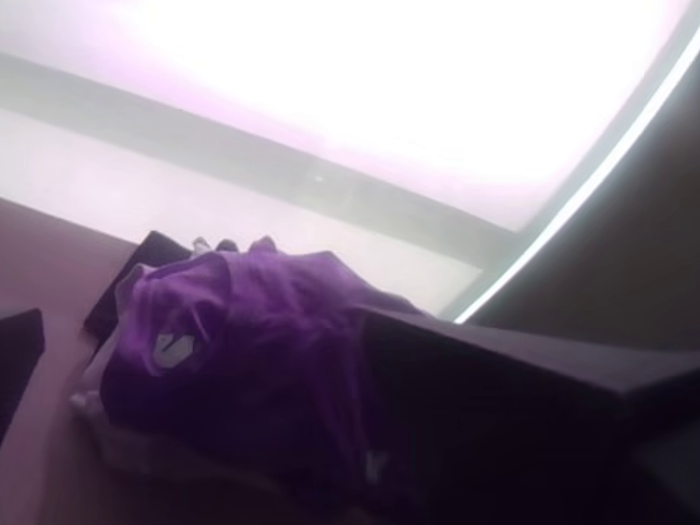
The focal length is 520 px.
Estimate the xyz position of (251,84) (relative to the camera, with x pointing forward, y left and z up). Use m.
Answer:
(0.602, 0.116, 0.217)

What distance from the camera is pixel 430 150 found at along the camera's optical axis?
2.309ft

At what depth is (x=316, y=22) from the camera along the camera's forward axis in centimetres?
55.1

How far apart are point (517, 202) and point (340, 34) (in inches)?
15.43

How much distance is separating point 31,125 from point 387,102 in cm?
48.8

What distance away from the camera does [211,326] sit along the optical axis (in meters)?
0.377

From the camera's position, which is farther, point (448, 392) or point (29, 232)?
point (29, 232)

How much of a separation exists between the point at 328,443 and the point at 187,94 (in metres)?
0.454

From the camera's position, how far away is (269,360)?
0.372 meters

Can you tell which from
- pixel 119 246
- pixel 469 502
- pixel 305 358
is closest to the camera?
pixel 469 502

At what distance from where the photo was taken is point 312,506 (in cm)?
41.9

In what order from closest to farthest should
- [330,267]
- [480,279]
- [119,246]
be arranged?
[330,267], [119,246], [480,279]

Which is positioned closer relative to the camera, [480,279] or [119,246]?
[119,246]

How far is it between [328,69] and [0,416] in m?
0.584

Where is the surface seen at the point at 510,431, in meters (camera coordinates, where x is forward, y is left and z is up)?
(0.069, -0.024, -0.024)

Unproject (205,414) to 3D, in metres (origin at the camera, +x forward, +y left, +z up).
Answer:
(0.366, 0.101, -0.115)

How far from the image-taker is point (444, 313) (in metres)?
0.996

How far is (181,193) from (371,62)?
32.8cm

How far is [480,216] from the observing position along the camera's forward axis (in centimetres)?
80.7

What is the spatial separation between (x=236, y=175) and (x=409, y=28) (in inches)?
12.20

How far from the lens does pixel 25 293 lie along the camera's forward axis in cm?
49.5

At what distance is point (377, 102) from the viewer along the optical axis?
639mm

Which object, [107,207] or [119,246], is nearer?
[119,246]
